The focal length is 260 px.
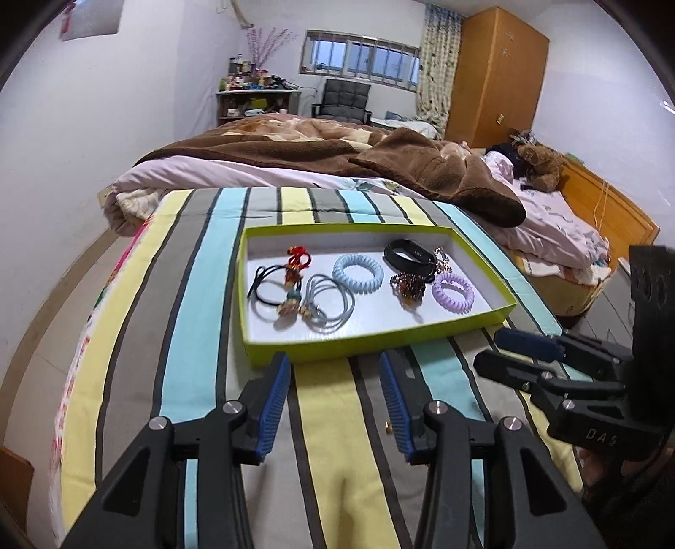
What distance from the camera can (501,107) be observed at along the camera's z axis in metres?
1.335

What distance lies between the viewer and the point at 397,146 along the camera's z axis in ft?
2.440

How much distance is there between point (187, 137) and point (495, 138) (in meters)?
2.439

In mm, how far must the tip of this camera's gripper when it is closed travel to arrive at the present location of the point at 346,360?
74

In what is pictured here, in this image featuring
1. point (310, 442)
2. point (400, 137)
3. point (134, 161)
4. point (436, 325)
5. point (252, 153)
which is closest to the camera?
point (310, 442)

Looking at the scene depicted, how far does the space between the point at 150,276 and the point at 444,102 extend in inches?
108.00

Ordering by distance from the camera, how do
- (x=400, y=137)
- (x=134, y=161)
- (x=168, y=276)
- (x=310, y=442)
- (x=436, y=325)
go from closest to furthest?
1. (x=310, y=442)
2. (x=436, y=325)
3. (x=168, y=276)
4. (x=400, y=137)
5. (x=134, y=161)

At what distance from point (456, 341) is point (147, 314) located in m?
0.297

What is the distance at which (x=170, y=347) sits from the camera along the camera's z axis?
17.9 cm

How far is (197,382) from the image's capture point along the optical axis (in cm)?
16.5

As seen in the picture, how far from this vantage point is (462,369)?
0.207 metres

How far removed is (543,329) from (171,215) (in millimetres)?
546

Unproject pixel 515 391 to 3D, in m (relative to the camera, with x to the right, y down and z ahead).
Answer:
(0.176, 0.097, 0.192)

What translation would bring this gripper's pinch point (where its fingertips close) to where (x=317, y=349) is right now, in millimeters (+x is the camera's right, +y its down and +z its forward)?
(-11, 6, 50)

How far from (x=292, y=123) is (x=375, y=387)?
4.250 feet

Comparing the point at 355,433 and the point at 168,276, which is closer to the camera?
the point at 355,433

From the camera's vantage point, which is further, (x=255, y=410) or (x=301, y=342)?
(x=301, y=342)

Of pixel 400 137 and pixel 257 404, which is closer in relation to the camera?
pixel 257 404

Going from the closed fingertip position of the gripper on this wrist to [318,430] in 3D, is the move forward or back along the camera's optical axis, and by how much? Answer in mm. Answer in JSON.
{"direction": "forward", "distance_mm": 27}

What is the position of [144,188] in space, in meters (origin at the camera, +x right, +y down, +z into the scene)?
(-0.477, -0.260, 0.491)

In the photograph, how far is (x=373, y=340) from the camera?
191 mm

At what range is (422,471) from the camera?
0.139 m

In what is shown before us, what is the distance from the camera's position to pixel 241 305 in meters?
0.187

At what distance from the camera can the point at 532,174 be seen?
114.1cm

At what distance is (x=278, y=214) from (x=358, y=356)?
239 millimetres

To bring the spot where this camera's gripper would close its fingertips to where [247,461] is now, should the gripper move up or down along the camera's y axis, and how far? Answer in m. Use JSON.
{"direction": "down", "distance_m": 0.017}

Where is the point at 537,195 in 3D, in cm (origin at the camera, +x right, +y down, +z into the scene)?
(115.7, -54.3, 105.6)
